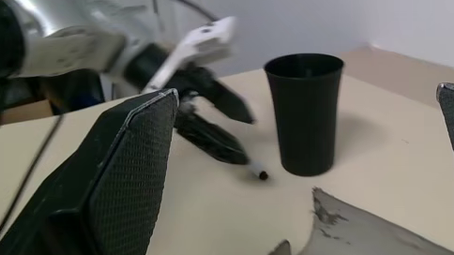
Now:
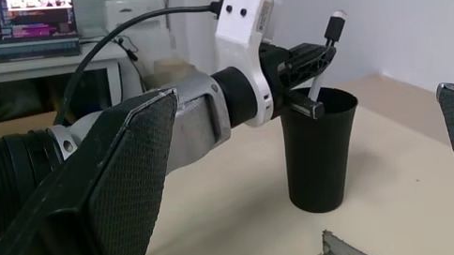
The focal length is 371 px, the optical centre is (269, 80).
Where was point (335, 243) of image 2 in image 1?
[325, 199]
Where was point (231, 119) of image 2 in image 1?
moved
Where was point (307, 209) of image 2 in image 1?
[298, 173]
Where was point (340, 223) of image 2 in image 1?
[330, 184]
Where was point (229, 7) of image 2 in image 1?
moved
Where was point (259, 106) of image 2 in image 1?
moved
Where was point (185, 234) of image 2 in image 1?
[178, 202]
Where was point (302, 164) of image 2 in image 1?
[291, 128]
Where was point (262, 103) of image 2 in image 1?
moved
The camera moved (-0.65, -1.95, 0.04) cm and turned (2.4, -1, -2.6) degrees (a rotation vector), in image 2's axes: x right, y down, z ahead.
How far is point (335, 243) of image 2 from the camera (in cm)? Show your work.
Match in image 1: (325, 199)
Lens distortion: small
Corrected for the turn = (325, 199) rotated by (-2.4, 1, 2.6) degrees = (327, 219)
Disparity in y = 219 - 243 = -24 px
Pixels from centre = 219 - 80 = 139 px
Depth = (focal length * move down - pixels from centre * move ahead) / disparity = (371 * (-1.95) - 139 * 0.04) / (-24) = (-723.45 - 5.56) / (-24) = -729.01 / (-24) = 30.4 cm
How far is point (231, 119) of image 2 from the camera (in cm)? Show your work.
Match in image 1: it moved, so can't triangulate
Estimated depth ~ 29.4 cm
